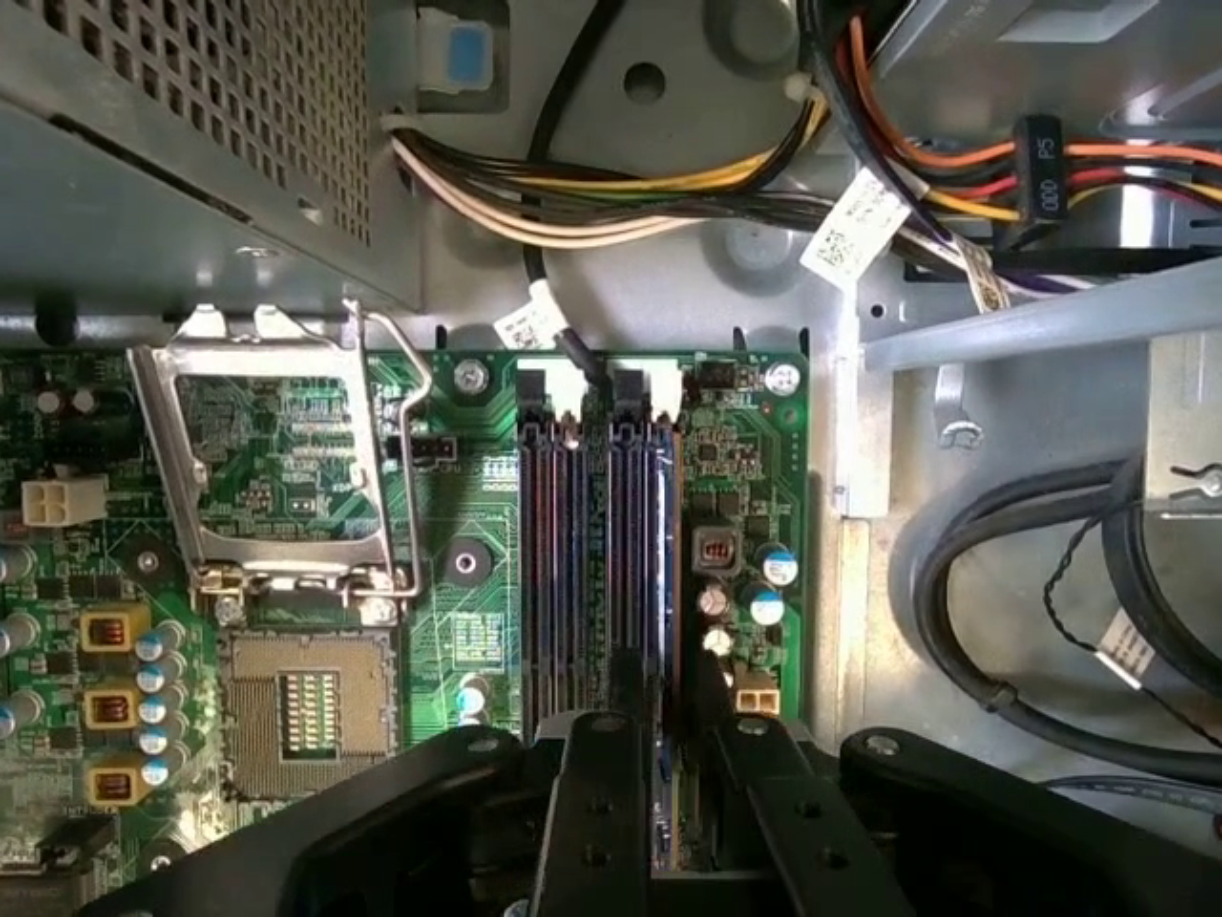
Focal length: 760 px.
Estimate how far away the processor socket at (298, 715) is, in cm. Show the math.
Physical size ≈ 4.0 cm
Opposite edges: (226, 715), (394, 715)
Size in pixels = 394 − 226 = 168 px
Distance = focal length × physical size ÷ size in pixels = 760 × 4.0 ÷ 168 = 18.1 cm
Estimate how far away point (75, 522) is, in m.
0.164
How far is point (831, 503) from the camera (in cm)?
18.8
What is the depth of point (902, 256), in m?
0.172
